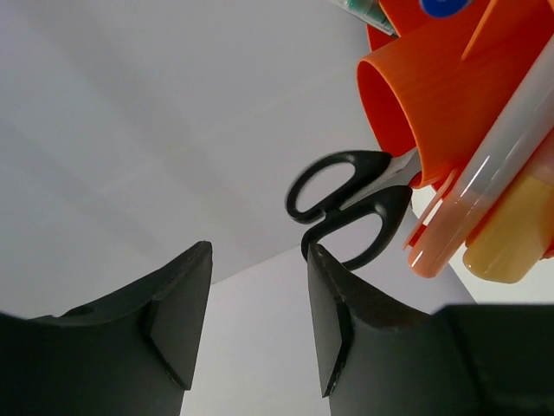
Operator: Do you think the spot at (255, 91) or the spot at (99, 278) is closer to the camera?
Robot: The spot at (255, 91)
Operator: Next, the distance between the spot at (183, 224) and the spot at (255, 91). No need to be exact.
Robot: About 31cm
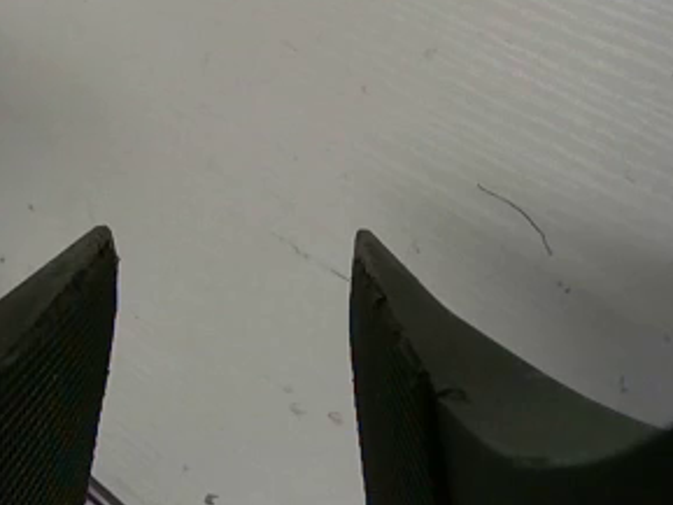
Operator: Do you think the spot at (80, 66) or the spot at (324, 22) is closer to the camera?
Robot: The spot at (324, 22)
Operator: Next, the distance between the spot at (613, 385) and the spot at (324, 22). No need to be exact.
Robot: About 14cm
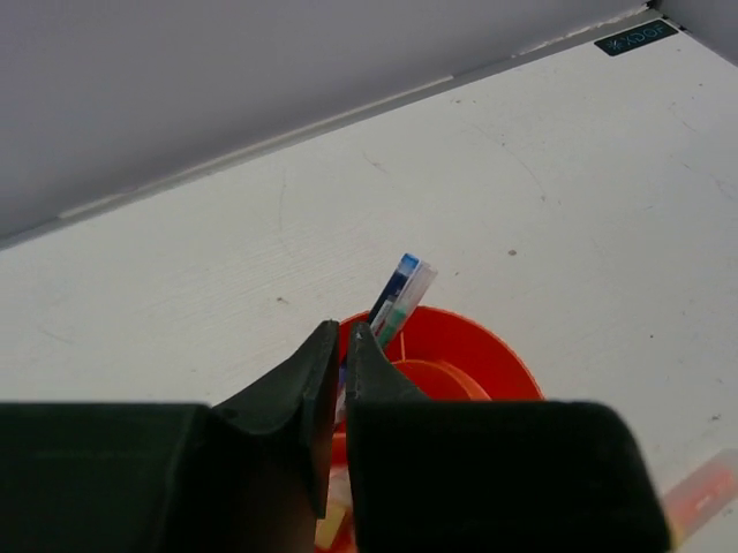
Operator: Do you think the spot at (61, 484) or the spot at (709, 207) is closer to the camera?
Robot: The spot at (61, 484)
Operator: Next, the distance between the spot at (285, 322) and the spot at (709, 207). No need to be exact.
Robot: About 40cm
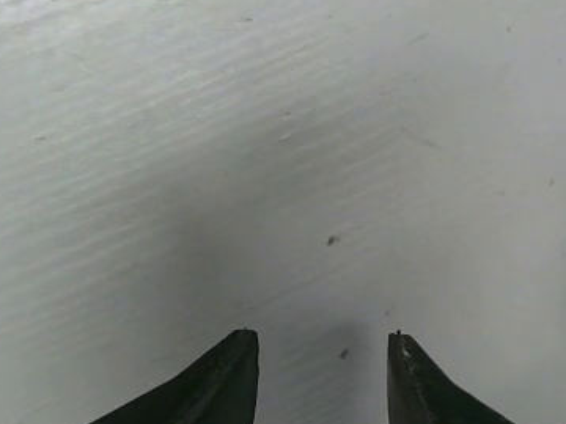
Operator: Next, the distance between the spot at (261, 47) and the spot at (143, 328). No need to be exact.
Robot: About 8cm
